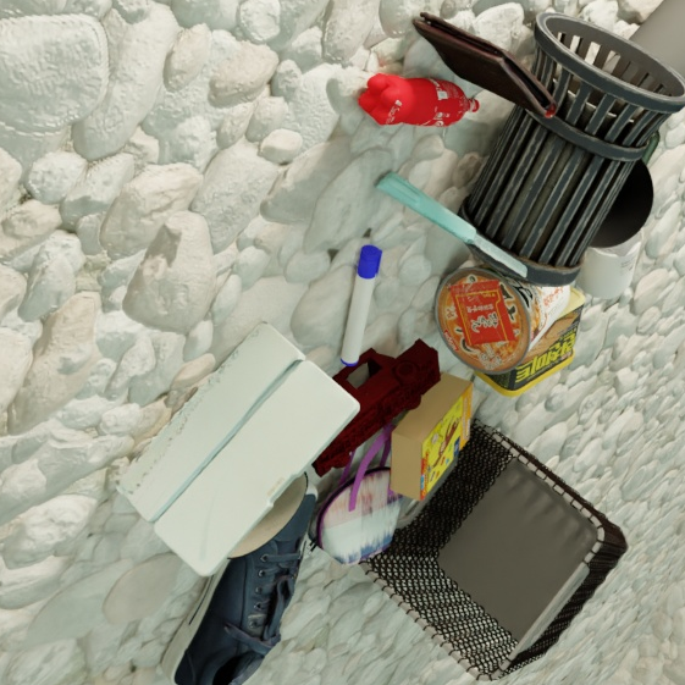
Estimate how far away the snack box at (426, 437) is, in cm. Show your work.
Opposite edges: (470, 381), (391, 488)
Real size across the view ≈ 15.5 cm
Apparent size = sqrt((470 - 391)^2 + (488 - 381)^2) = 133 px
Focal length ≈ 1120 px
Depth = focal length * real size / apparent size = 1120 * 15.5 / 133 = 130.5 cm
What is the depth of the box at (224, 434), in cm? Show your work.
Opposite edges: (312, 362), (157, 536)
Real size across the view ≈ 20.3 cm
Apparent size = sqrt((312 - 157)^2 + (536 - 362)^2) = 233 px
Depth = focal length * real size / apparent size = 1120 * 20.3 / 233 = 97.6 cm
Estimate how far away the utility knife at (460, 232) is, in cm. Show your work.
Opposite edges: (381, 177), (527, 274)
Real size across the view ≈ 16.5 cm
Apparent size = sqrt((527 - 381)^2 + (274 - 177)^2) = 175 px
Depth = focal length * real size / apparent size = 1120 * 16.5 / 175 = 105.6 cm
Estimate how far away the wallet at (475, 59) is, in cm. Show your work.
Opposite edges: (415, 30), (553, 99)
Real size across the view ≈ 13.3 cm
Apparent size = sqrt((553 - 415)^2 + (99 - 30)^2) = 154 px
Depth = focal length * real size / apparent size = 1120 * 13.3 / 154 = 96.7 cm
